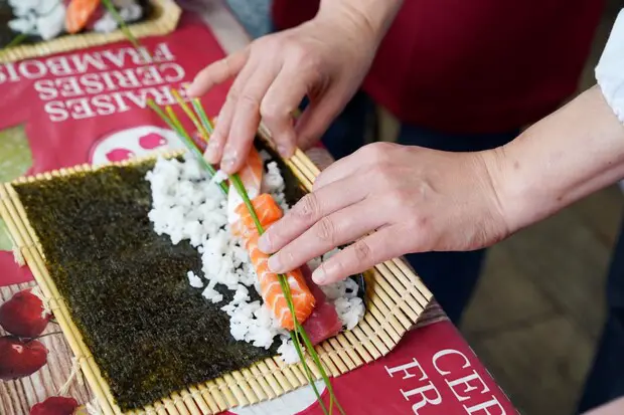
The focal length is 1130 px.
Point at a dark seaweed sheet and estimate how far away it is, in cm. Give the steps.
Position in the image: (133, 283)
Edges: (57, 178), (202, 380)
Apparent span = √((202 − 57)² + (380 − 178)²) = 249 px
True span ≈ 17.0 cm
Depth = focal length × true span / apparent span = 1130 × 17.0 / 249 = 77.1 cm
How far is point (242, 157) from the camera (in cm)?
85.1
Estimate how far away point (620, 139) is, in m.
0.73
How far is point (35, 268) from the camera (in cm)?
77.7
